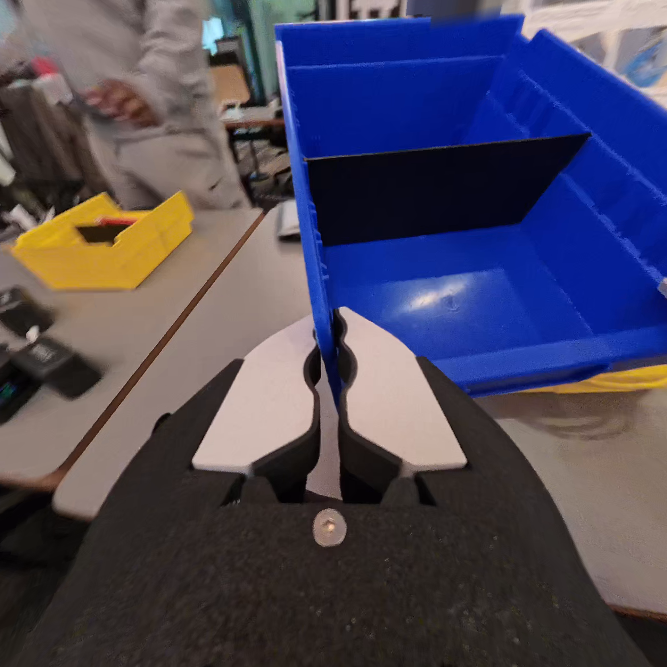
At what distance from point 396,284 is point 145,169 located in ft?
2.872

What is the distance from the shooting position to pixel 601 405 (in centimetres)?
30.8

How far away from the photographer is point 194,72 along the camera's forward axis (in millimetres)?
659

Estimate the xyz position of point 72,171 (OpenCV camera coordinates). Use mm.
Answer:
(-1776, -1106, 1906)

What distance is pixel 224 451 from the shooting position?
65 millimetres

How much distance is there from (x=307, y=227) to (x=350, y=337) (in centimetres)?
5.4

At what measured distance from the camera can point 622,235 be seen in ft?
0.590

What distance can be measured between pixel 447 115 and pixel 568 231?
6.54 inches

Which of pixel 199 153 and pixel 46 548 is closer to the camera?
pixel 199 153

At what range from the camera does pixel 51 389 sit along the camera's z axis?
0.396 metres

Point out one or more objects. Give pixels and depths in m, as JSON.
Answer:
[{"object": "person", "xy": [162, 108], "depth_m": 0.668}]

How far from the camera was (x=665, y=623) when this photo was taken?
8.11 inches

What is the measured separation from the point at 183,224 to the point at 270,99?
3.977m

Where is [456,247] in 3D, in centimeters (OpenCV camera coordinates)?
(10.7, -7.5, 24.3)

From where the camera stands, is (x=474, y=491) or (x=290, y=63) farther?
(x=290, y=63)

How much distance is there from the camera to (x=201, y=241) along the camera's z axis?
2.283 ft

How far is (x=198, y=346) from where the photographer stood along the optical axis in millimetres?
421

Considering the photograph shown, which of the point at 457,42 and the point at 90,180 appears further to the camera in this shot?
the point at 90,180
